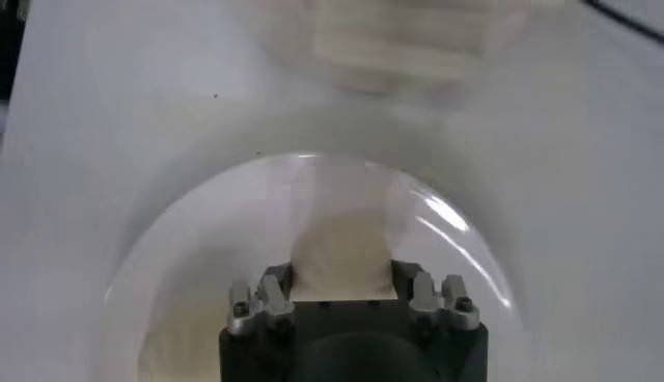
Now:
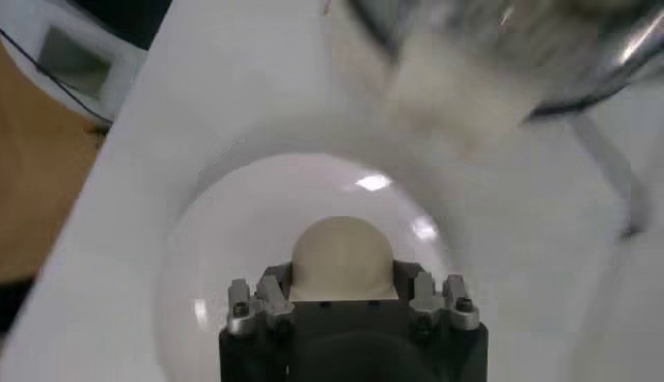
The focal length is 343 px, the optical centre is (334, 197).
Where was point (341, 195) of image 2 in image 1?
[317, 203]
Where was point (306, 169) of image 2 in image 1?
[258, 183]
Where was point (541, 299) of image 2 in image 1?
[627, 256]
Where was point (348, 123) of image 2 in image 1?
[297, 108]
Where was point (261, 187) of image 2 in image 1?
[205, 226]
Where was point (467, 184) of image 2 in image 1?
[477, 137]
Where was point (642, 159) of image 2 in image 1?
out of view
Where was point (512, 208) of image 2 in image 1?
[545, 149]
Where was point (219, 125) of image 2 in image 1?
[130, 163]
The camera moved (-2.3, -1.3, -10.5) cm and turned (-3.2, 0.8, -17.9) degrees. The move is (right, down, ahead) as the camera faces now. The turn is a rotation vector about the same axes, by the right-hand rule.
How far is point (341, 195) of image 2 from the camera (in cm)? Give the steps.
Match in image 1: (317, 203)
Lens distortion: small
With the camera's turn undone = (317, 203) rotated by (3.2, -0.8, 17.9) degrees = (314, 178)
Disparity in x = 314 - 341 = -27 px
Pixels from centre = 314 - 334 = -20 px
Depth = (focal length * move right - pixels from centre * move ahead) / disparity = (343 * (-2.3) - (-20) * (-10.5)) / (-27) = (-788.9 - 210) / (-27) = -998.9 / (-27) = 37.0 cm
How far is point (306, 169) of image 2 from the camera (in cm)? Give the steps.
Match in image 1: (258, 183)
Lens distortion: small
With the camera's turn undone = (258, 183) rotated by (3.2, -0.8, 17.9) degrees = (264, 140)
Disparity in x = 264 - 306 = -42 px
Pixels from centre = 264 - 334 = -70 px
Depth = (focal length * move right - pixels from centre * move ahead) / disparity = (343 * (-2.3) - (-70) * (-10.5)) / (-42) = (-788.9 - 735) / (-42) = -1523.9 / (-42) = 36.3 cm
